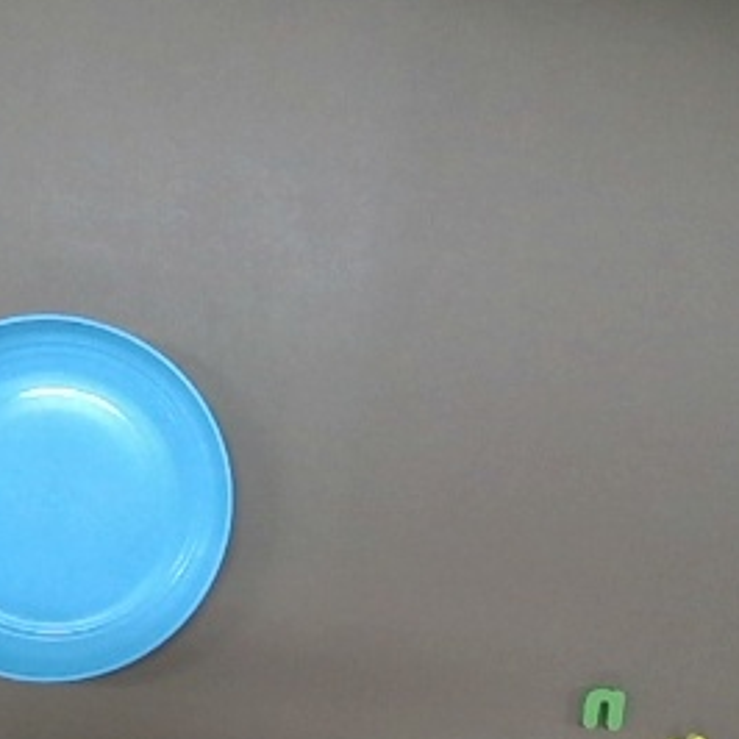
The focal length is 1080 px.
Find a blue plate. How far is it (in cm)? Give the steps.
Location: (48, 495)
Opposite edges: (47, 315), (47, 679)
Size in the image = 679 - 315 = 364 px
Physical size: about 19.8 cm
Distance = focal length * physical size / size in the image = 1080 * 19.8 / 364 = 58.7 cm
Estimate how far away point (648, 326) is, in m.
0.616
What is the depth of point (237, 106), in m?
0.597
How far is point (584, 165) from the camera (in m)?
0.609
